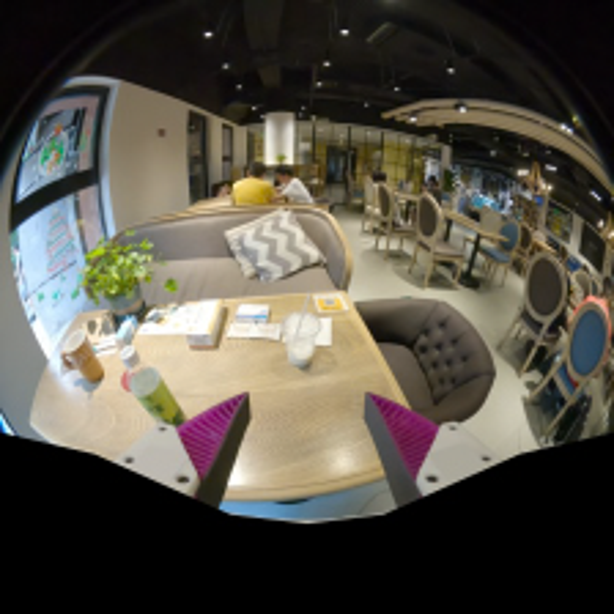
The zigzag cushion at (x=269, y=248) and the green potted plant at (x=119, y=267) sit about 90.1 centimetres from each other.
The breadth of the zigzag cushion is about 45.6 centimetres.
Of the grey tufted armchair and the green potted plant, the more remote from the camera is the grey tufted armchair.
